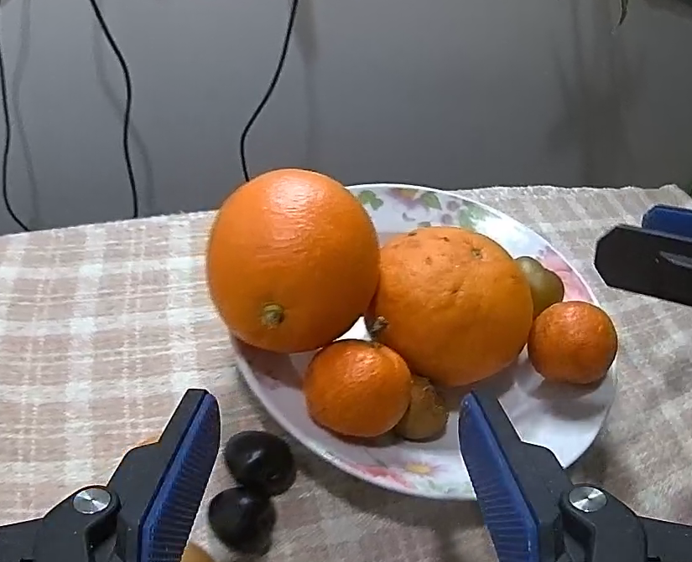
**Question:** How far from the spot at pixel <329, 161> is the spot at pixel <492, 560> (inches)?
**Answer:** Approximately 16.7 in

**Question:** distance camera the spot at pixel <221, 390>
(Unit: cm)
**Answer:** Approximately 21.6 cm

